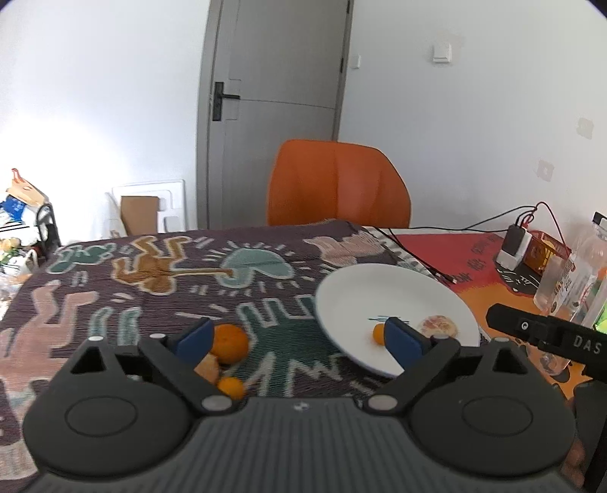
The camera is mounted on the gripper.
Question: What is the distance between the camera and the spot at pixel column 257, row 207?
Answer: approximately 1.78 m

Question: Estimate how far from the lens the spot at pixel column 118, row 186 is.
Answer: approximately 1.40 m

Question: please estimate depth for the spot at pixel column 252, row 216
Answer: approximately 1.79 m

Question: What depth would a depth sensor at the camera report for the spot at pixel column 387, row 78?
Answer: approximately 1.18 m

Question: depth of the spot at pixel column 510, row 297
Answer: approximately 0.43 m

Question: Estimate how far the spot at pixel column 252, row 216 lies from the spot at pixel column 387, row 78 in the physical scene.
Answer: approximately 1.17 m

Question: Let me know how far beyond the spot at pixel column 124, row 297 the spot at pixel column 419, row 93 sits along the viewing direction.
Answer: approximately 0.70 m

